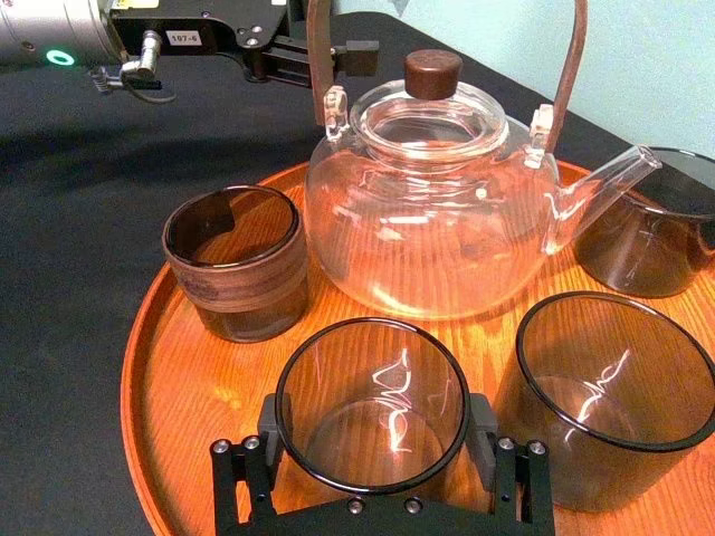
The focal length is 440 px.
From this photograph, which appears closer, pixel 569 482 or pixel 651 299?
pixel 569 482

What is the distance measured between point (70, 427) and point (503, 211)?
23.6cm

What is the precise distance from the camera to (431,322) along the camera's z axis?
24.5 centimetres

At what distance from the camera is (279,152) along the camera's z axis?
402 mm

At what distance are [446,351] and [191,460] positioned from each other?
0.403 feet

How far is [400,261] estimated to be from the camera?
21.7 cm

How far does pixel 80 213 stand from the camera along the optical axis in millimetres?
347

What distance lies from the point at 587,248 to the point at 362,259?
138 mm

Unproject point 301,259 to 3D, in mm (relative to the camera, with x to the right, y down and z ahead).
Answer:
(-30, -8, 224)

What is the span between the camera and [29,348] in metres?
0.25

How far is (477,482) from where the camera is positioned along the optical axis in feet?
0.59

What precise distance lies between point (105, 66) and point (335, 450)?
292 millimetres

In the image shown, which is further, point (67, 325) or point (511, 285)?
point (67, 325)

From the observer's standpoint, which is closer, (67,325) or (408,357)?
(408,357)

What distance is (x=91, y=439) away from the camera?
0.687 feet

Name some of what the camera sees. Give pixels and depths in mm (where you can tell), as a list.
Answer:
- glass [371,370]
- tray [202,391]: 220 mm

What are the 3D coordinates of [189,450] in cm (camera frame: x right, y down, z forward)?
(-7.7, 8.0, 19.8)

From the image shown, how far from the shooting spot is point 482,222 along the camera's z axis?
0.681ft
